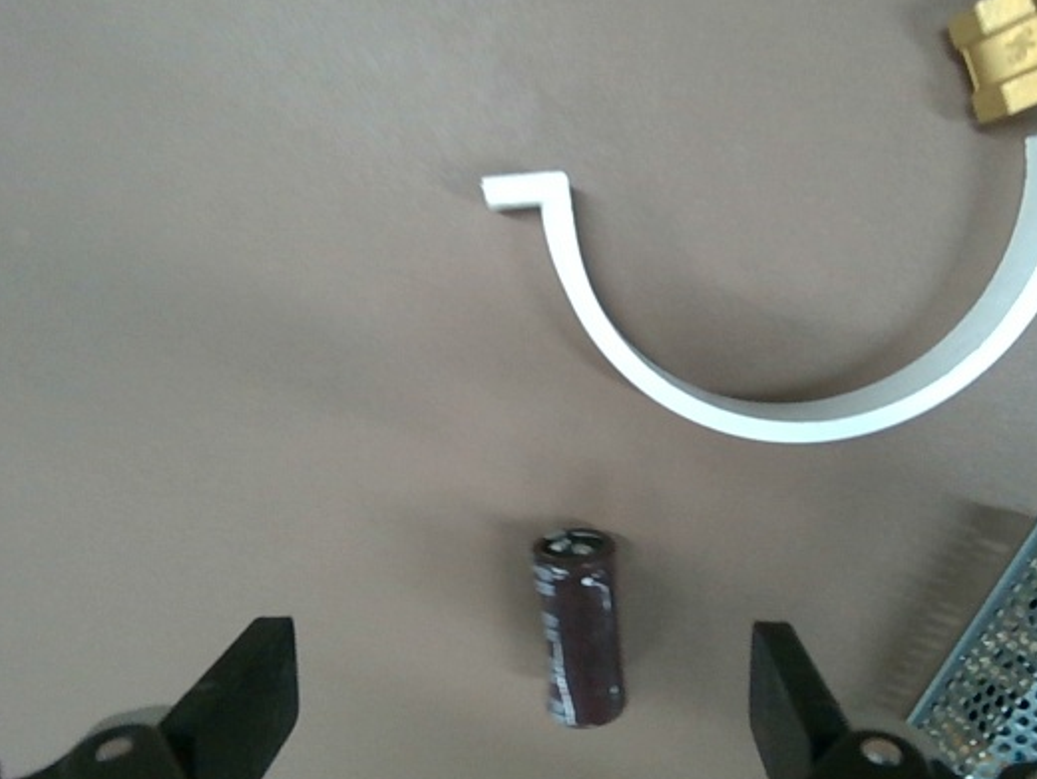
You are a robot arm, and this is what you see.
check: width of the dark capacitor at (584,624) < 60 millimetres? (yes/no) Yes.
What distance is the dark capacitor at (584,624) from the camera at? 25.8 centimetres.
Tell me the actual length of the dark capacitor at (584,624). 6.7 centimetres.
